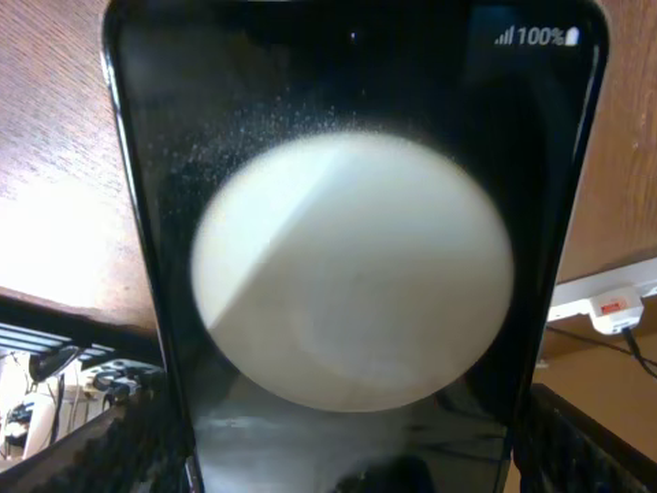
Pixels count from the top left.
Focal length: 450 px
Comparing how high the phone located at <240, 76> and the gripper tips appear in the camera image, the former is higher.
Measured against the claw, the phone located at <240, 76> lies left.
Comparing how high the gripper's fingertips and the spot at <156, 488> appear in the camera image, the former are higher.
